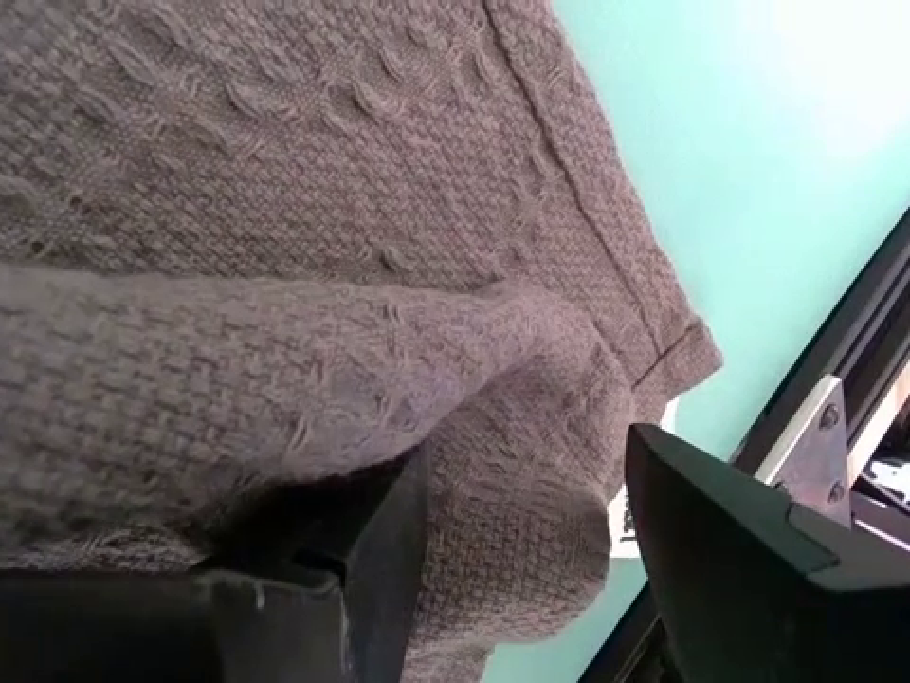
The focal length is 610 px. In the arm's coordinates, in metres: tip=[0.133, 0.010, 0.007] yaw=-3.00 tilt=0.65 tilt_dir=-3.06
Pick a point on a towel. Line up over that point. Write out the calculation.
Towel: at (510, 370)
Where the gripper would land: (527, 448)
Offset right in the image ≈ -0.004 m
Offset up in the image ≈ 0.016 m
Image right, in the arm's axes = (cos(yaw), sin(yaw)) = (cos(-3.00), sin(-3.00)) = (-0.990, -0.141)
Image up, in the arm's axes = (-sin(yaw), cos(yaw)) = (0.141, -0.990)
Move = offset right · image right + offset up · image up = -0.004 · (-0.990, -0.141) + 0.016 · (0.141, -0.990) = (0.006, -0.015) m
Target = tip + move = (0.133, 0.010) + (0.006, -0.015) = (0.139, -0.005) m
Distance to move = √(0.006² + (-0.015)²) = 0.016 m
Lined up before the move (within 0.02 m)? 0.016 < 0.02, so yes
